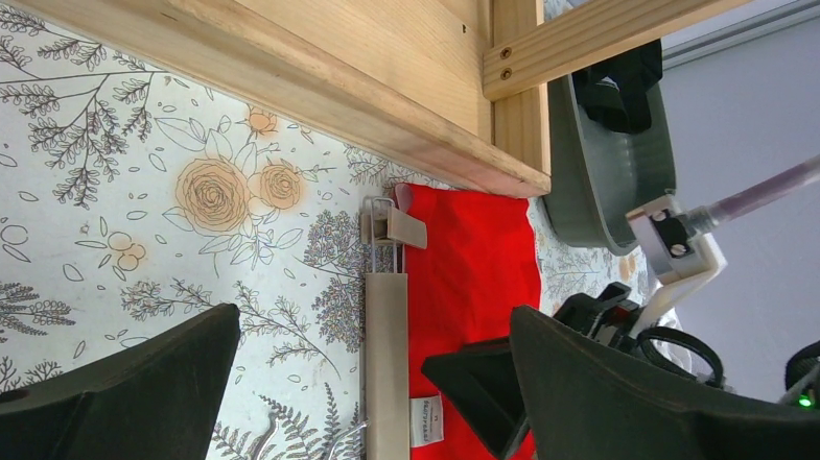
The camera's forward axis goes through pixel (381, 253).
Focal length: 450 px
Q1. from the fingertips to the white size label, what's the x, y, z offset in inches? axes are x right, y down, z forward.
A1. 1.4, 3.5, 6.4

Q2. What are the coordinates, in inches, of the metal hook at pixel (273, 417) in a camera-centered frame with axes x right, y down, z forward?
A2. -2.3, 3.5, 9.5

